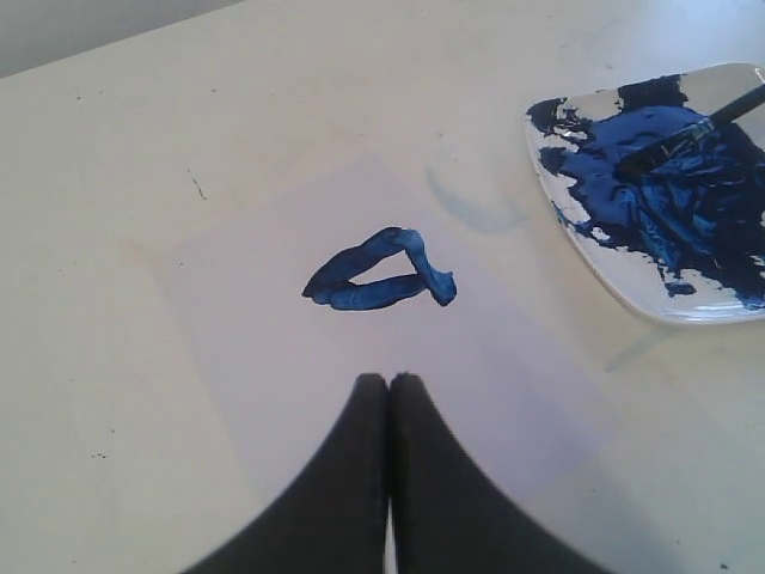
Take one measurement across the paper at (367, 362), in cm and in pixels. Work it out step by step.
Actual size ≈ 20.6 cm
Edges: (228, 427), (511, 297)
Size in the image = sqrt((511 - 228)^2 + (427 - 297)^2) = 311 px
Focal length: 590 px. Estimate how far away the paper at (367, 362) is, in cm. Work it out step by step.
Distance from the camera = focal length * actual size / size in the image = 590 * 20.6 / 311 = 39.1 cm
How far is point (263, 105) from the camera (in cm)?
55.4
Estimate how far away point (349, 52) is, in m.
0.603
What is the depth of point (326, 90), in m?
0.564
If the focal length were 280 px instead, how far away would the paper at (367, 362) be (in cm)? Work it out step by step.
Distance from the camera = focal length * actual size / size in the image = 280 * 20.6 / 311 = 18.5 cm
